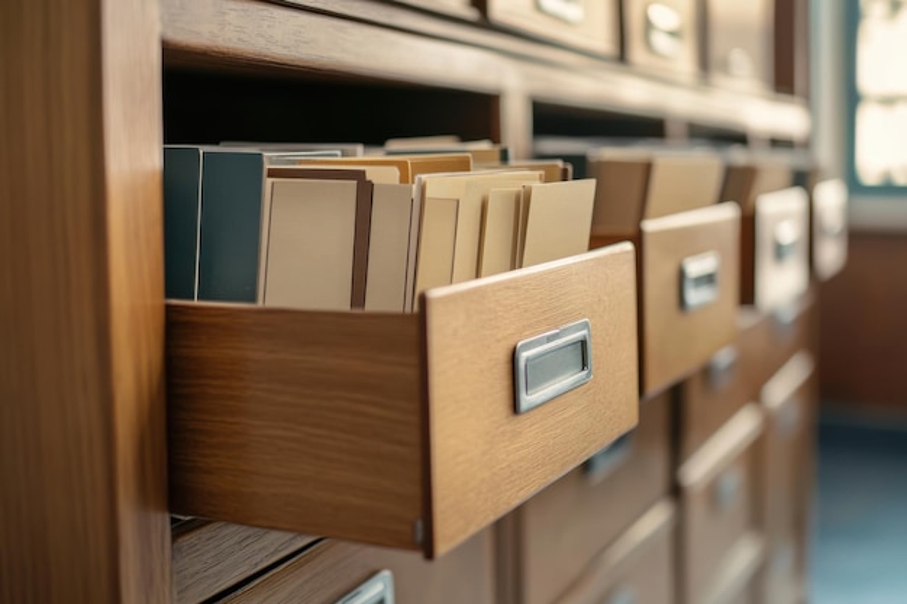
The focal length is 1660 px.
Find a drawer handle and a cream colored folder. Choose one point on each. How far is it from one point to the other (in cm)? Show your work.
Drawer handle: at (552, 364), depth ≈ 118.7 cm
Cream colored folder: at (309, 244), depth ≈ 116.5 cm
Gap across the image ≈ 19.3 cm
Depth gap = 118.7 - 116.5 = 2.2 cm
Total distance = √(gap across the image² + depth gap²) = √(19.3² + 2.2²) = 19.4 cm
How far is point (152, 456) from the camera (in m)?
1.113
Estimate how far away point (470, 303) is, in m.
1.076
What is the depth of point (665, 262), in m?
1.547
